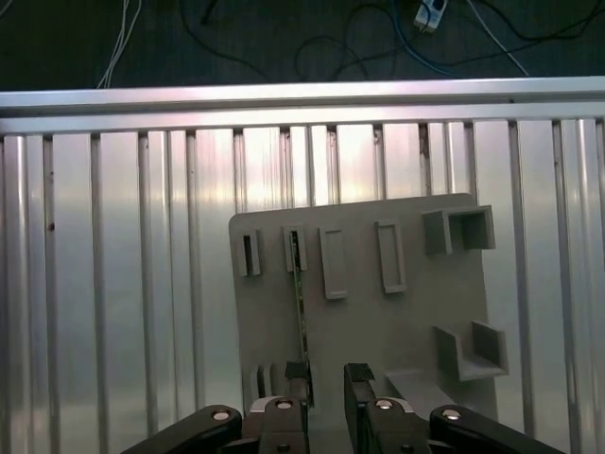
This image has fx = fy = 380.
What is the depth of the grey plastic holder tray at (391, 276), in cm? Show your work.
Actual size: about 20.4 cm
Opposite edges: (240, 335), (486, 312)
Apparent size = sqrt((486 - 240)^2 + (335 - 312)^2) = 247 px
Distance = focal length * actual size / apparent size = 380 * 20.4 / 247 = 31.4 cm
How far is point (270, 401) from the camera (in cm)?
11.7
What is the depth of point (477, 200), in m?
0.321
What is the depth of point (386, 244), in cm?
30.1
